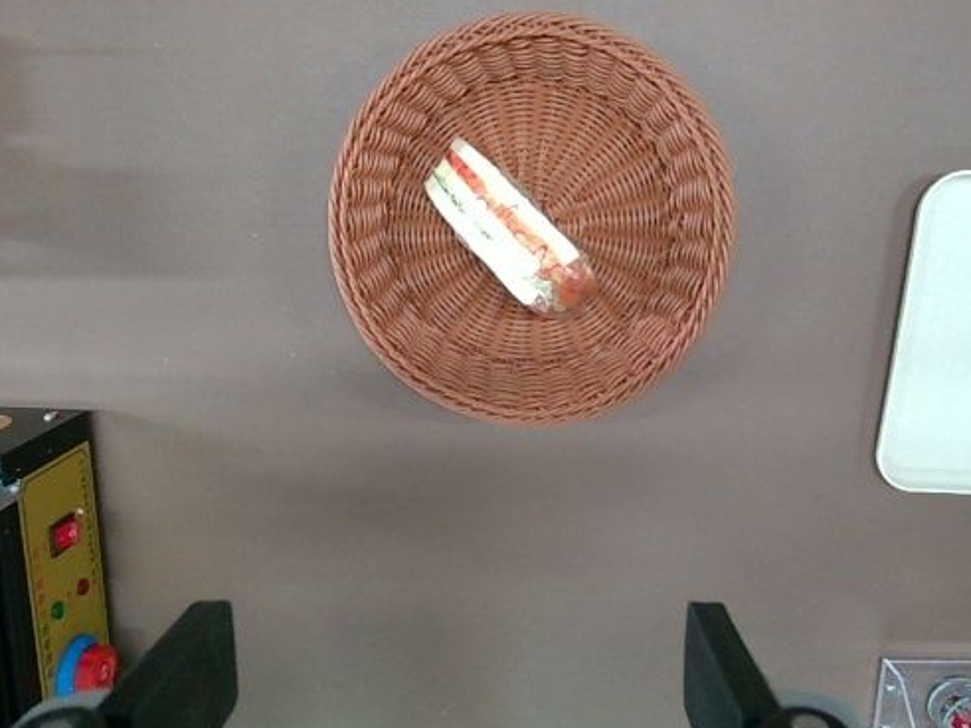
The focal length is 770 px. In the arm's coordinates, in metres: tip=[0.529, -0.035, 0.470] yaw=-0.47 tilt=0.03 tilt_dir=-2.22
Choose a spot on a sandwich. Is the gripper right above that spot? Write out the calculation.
Sandwich: pixel (509, 230)
Going straight down, the gripper lands at: (508, 322)
Error right in the picture ≈ 0.004 m
Error up in the picture ≈ 0.074 m
Picture right, in the arm's axes = (cos(yaw), sin(yaw)) = (cos(-0.47), sin(-0.47)) = (0.892, -0.453)
Picture up, in the arm's axes = (-sin(yaw), cos(yaw)) = (0.453, 0.892)
Move = error right · picture right + error up · picture up = 0.004 · (0.892, -0.453) + 0.074 · (0.453, 0.892) = (0.037, 0.064) m
Target = tip + move = (0.529, -0.035) + (0.037, 0.064) = (0.566, 0.029) m
Distance to move = √(0.037² + 0.064²) = 0.074 m
Lined up (within 0.02 m)? 0.074 ≥ 0.02, so no
